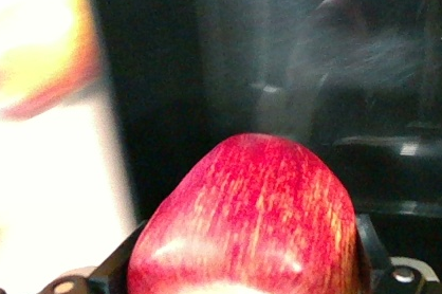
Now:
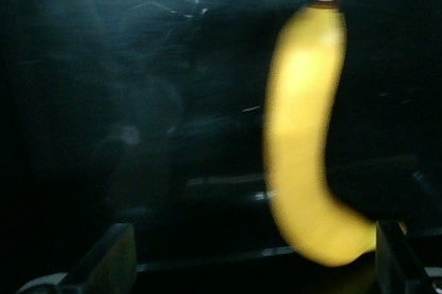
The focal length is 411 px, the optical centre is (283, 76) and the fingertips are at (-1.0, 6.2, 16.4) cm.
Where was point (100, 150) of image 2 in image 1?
[267, 65]
